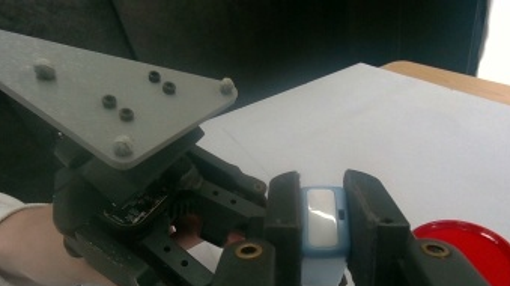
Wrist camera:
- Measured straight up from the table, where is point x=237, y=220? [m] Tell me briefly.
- Point x=237, y=220 is 0.093 m above the table.
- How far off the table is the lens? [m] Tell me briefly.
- The camera is 0.206 m above the table.
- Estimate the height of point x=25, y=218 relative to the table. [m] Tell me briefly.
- Measured up from the table, point x=25, y=218 is at 0.106 m.
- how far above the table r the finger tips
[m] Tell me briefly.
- The tool tip's height over the table is 0.133 m.
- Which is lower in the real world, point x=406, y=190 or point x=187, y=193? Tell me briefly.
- The one that's lower is point x=406, y=190.
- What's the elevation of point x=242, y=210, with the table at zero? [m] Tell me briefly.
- Relative to the table, the height of point x=242, y=210 is 0.099 m.
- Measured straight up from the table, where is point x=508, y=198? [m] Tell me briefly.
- Point x=508, y=198 is 0.000 m above the table.
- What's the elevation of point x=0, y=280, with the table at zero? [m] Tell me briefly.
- Relative to the table, the height of point x=0, y=280 is 0.077 m.
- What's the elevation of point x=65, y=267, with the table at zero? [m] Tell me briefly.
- Point x=65, y=267 is 0.093 m above the table.
